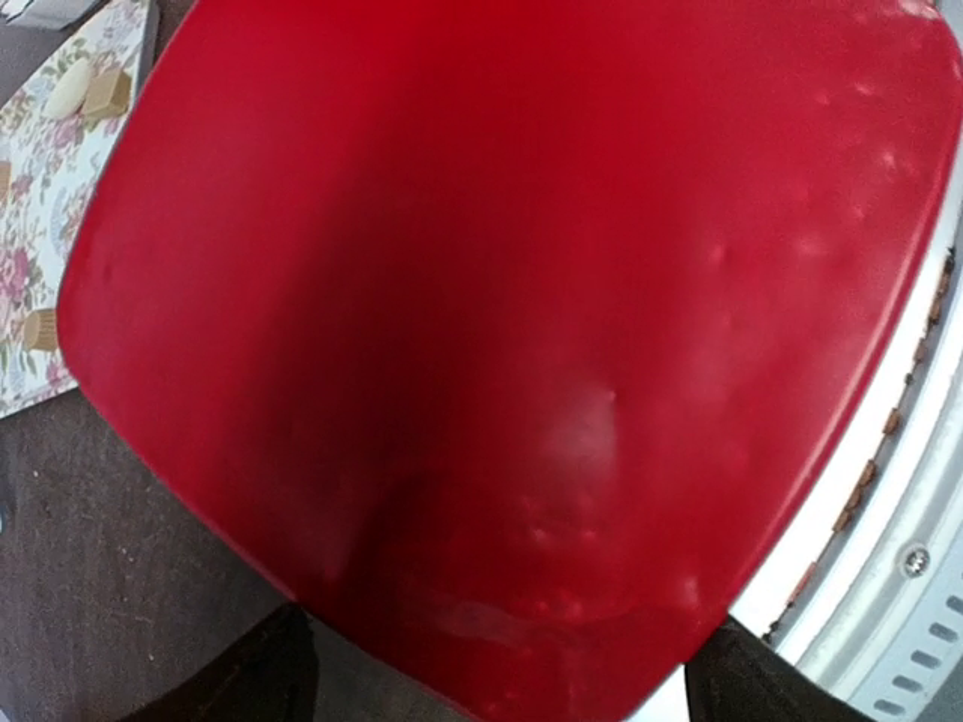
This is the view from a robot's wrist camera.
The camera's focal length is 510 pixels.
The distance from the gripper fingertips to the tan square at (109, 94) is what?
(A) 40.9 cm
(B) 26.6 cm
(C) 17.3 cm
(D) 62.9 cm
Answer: B
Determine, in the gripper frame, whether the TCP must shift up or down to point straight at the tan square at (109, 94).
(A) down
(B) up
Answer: B
